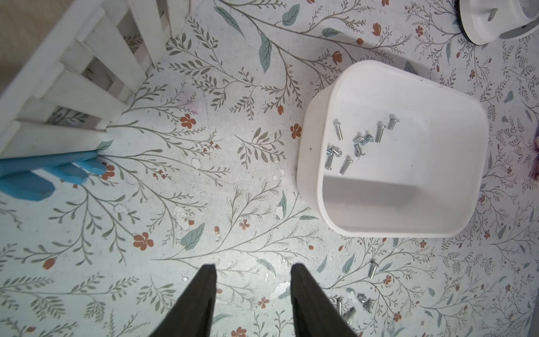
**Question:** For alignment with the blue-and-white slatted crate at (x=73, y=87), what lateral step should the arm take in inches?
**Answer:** left by 3.9 in

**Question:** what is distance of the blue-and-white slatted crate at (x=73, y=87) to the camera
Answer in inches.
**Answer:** 4.0 in

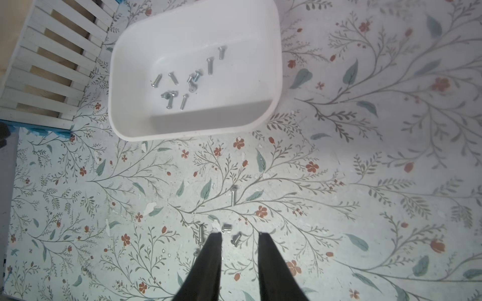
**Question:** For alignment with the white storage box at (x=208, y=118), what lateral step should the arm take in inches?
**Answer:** left by 2.0 in

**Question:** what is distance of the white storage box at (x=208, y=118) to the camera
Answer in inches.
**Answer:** 10.6 in

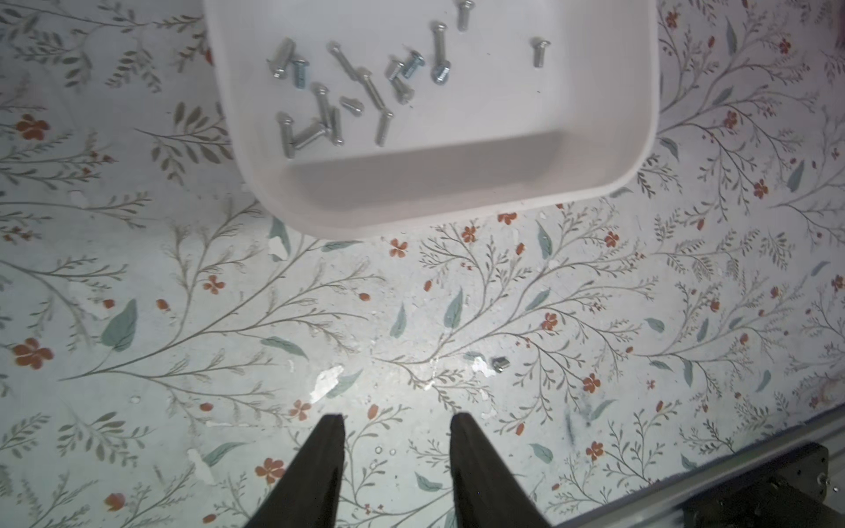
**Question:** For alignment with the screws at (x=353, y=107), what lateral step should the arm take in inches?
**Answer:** left by 1.3 in

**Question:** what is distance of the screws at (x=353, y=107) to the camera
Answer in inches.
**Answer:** 7.9 in

